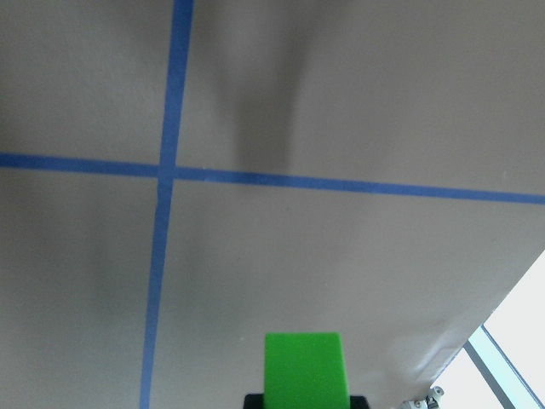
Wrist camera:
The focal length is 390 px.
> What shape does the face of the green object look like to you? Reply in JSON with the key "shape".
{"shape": "rectangle"}
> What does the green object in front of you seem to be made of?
It seems to be made of plastic.
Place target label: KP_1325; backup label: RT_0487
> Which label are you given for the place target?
KP_1325
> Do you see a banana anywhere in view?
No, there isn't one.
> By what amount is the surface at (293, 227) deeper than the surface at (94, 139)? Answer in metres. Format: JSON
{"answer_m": 0.085}
